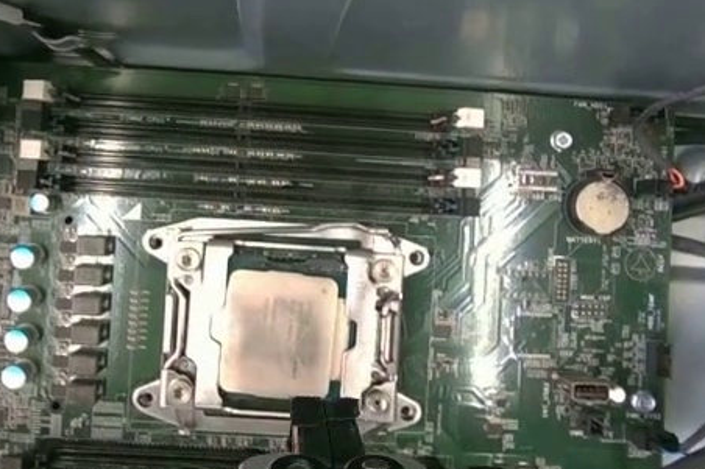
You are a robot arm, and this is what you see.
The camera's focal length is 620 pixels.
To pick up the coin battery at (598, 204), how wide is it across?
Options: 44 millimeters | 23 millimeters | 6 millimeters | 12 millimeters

23 millimeters

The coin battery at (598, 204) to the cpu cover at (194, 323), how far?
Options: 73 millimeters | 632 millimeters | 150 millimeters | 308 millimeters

150 millimeters

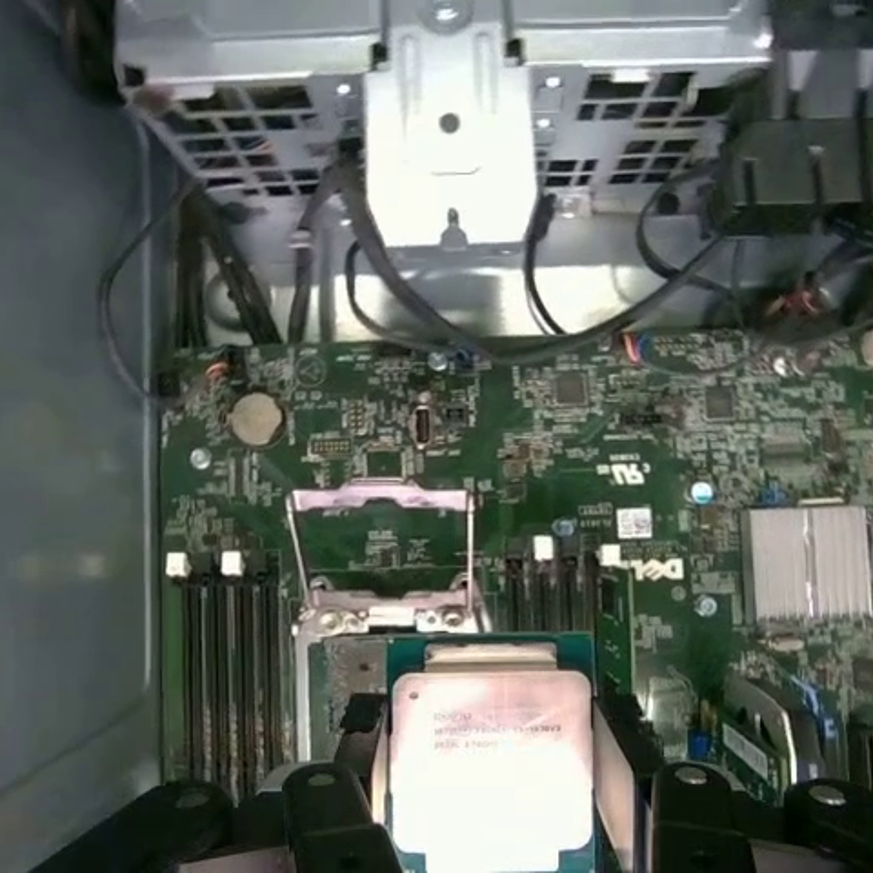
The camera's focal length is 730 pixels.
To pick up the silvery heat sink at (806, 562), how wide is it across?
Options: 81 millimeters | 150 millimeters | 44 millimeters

44 millimeters

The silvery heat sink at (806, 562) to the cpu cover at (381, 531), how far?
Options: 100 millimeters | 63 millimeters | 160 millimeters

160 millimeters

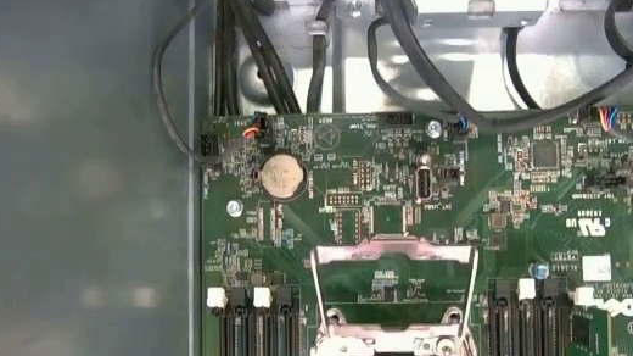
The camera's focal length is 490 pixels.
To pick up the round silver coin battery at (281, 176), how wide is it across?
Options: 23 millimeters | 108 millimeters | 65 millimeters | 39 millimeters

23 millimeters

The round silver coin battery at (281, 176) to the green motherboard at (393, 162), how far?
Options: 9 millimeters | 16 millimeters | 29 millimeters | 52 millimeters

52 millimeters

